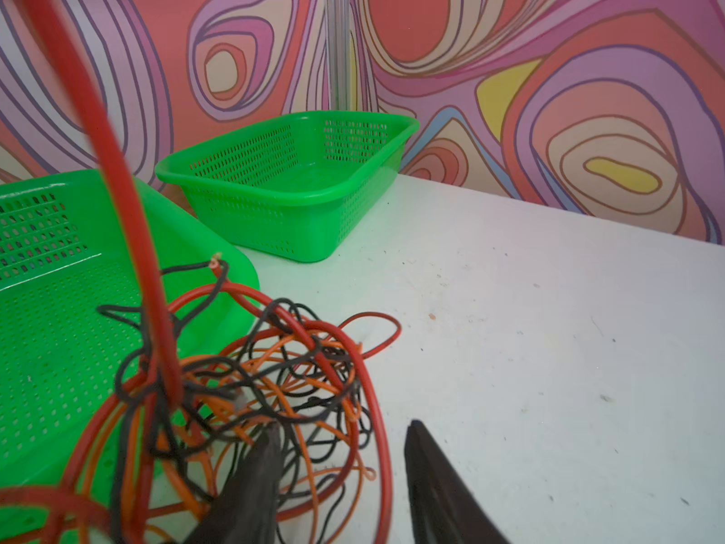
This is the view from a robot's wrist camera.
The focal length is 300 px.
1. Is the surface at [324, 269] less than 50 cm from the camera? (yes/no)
Yes
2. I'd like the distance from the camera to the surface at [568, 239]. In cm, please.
Roughly 41.3 cm
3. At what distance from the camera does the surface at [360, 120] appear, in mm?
Roughly 574 mm
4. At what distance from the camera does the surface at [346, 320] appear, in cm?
Roughly 29.4 cm
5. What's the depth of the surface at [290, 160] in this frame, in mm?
Roughly 589 mm
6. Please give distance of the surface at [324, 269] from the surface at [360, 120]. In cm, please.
Roughly 34.5 cm
